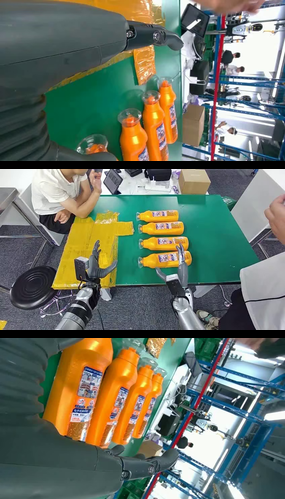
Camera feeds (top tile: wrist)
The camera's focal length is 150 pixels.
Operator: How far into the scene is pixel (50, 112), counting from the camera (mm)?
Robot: 239 millimetres
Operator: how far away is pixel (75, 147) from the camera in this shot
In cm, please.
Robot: 28.6 centimetres
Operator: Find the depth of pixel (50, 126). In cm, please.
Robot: 24.1 centimetres
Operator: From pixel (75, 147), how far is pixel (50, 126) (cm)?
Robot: 7.5 centimetres
